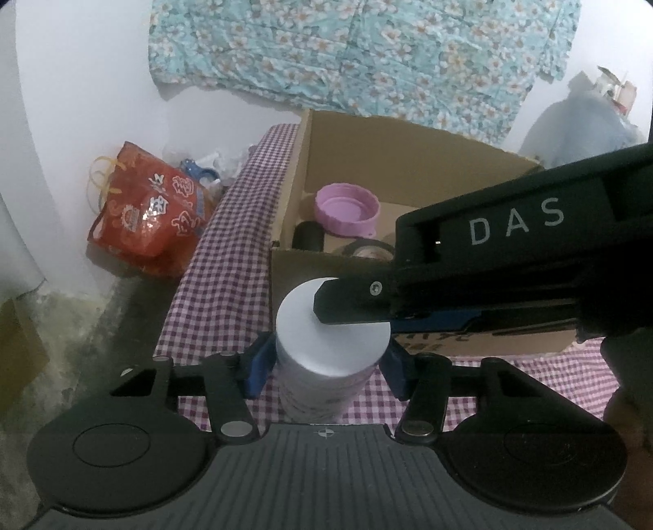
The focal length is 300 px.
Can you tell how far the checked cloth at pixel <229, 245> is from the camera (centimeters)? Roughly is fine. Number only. 29
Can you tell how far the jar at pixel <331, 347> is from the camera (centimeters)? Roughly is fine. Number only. 12
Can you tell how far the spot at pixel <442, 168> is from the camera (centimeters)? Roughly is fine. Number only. 33
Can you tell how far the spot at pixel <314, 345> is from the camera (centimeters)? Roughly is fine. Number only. 12
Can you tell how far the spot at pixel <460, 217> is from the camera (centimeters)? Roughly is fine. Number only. 7
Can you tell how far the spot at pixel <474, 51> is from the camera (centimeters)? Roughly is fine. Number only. 68
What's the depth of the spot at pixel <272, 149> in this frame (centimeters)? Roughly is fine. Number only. 43
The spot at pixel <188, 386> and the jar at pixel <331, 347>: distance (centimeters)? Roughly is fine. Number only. 6
